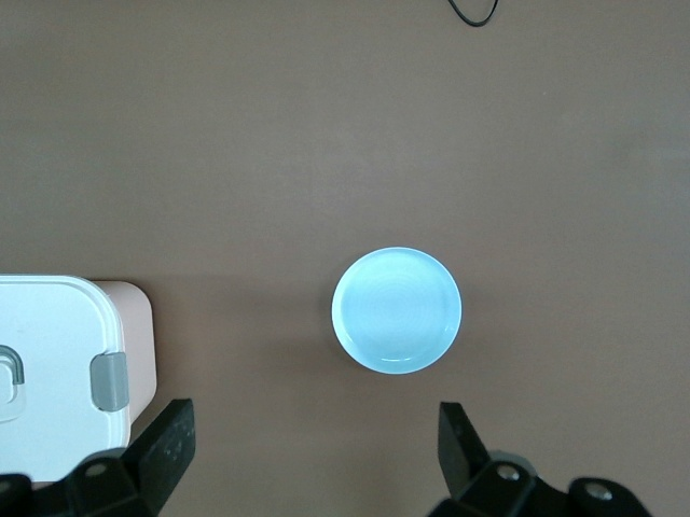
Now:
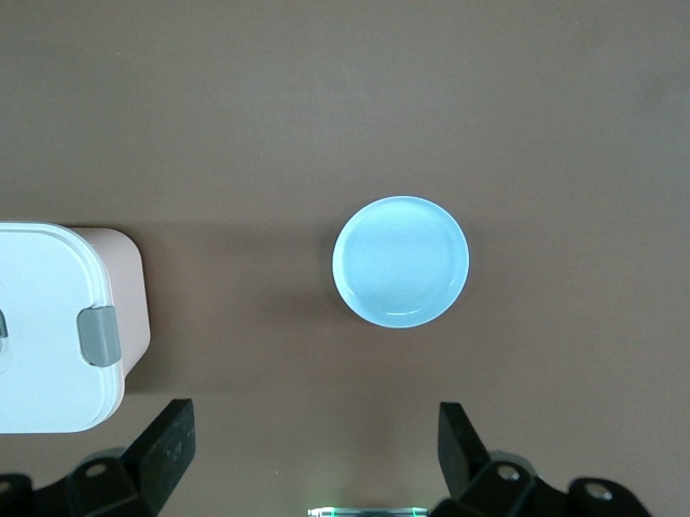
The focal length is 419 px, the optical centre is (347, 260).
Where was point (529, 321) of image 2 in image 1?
[524, 366]
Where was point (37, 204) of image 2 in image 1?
[58, 260]
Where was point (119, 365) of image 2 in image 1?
[126, 411]
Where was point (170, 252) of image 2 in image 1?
[179, 303]
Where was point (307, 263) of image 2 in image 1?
[308, 312]
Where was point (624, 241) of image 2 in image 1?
[609, 286]
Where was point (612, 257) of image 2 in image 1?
[599, 302]
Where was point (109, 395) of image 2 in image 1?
[115, 440]
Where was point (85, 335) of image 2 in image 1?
[97, 381]
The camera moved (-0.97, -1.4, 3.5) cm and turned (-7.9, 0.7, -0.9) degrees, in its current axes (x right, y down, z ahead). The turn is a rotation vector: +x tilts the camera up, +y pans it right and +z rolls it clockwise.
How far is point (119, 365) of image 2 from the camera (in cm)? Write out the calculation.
Match in image 1: (126, 411)
Lens distortion: small
With the camera's turn undone = (126, 411) rotated by (7.9, -0.7, 0.9) degrees = (126, 346)
Parallax in y = 346 − 365 = -19 px
Pixels from centre = 346 − 260 = 86 px
Depth = (focal length × move down − pixels from centre × move ahead) / parallax = (419 × (-1.4) − 86 × 3.5) / (-19) = (-586.6 − 301) / (-19) = -887.6 / (-19) = 46.7 cm
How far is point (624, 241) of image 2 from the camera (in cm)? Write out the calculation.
Match in image 1: (609, 286)
Lens distortion: small
With the camera's turn undone = (609, 286) rotated by (7.9, -0.7, 0.9) degrees = (602, 232)
Parallax in x = 602 − 624 = -22 px
Pixels from centre = 602 − 347 = 255 px
Depth = (focal length × move right − pixels from centre × move ahead) / parallax = (419 × (-0.97) − 255 × 3.5) / (-22) = (-406.43 − 892.5) / (-22) = -1298.93 / (-22) = 59.0 cm
